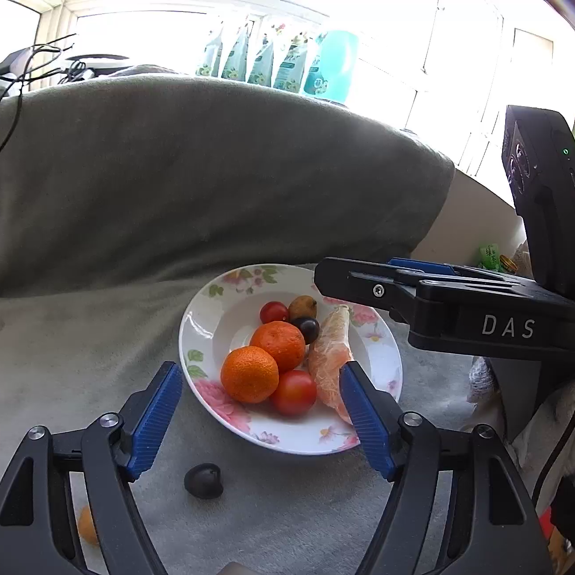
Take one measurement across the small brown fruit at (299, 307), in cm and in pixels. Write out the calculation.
Real span: about 2.5 cm
Edge pixels: (288, 309), (316, 306)
Span in pixels = sqrt((316 - 288)^2 + (309 - 306)^2) = 28 px
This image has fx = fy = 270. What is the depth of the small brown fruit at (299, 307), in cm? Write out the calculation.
Depth = focal length * real span / span in pixels = 270 * 2.5 / 28 = 24.1 cm
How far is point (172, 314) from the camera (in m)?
0.229
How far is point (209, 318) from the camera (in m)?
0.211
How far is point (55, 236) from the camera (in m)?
0.203
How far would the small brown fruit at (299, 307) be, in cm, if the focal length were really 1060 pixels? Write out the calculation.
Depth = focal length * real span / span in pixels = 1060 * 2.5 / 28 = 94.6 cm
